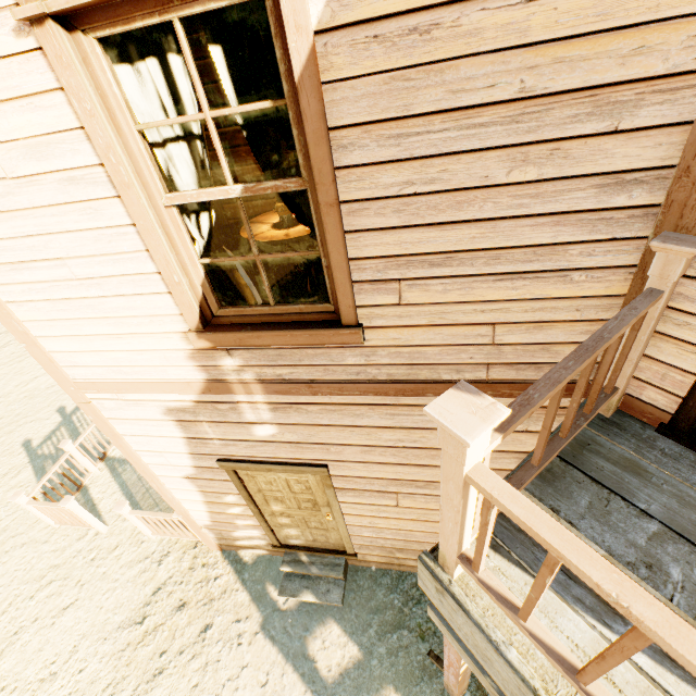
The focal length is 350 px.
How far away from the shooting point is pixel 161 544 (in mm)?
5684

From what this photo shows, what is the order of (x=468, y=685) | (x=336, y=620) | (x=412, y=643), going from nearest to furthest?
(x=468, y=685), (x=412, y=643), (x=336, y=620)

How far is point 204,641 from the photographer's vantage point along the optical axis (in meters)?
4.58

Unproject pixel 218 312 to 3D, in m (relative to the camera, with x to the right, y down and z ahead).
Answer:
(-0.96, -0.26, 2.57)

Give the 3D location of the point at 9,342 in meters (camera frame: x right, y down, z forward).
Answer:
(-11.75, -0.21, 12.07)

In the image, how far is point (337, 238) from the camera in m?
1.92

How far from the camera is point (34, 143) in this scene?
6.15 feet

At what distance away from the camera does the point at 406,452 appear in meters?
3.12

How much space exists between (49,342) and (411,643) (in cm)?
509

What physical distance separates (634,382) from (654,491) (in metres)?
0.62

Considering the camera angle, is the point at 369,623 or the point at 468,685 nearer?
the point at 468,685

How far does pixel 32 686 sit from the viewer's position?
14.7 feet

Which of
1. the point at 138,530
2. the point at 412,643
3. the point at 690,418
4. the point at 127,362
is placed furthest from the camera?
the point at 138,530

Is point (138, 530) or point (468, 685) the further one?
point (138, 530)

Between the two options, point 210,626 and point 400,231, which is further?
point 210,626

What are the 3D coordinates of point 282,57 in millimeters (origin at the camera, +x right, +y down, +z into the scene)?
(-291, -1285, 1537)

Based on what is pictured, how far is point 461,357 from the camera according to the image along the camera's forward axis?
2344mm

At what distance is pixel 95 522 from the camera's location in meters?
5.79

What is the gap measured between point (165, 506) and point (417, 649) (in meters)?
4.63

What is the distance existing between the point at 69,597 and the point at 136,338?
5.26 meters

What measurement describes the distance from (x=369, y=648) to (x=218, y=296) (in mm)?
4565

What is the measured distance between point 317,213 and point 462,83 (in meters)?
0.88

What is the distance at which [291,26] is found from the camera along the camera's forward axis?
1.39 metres
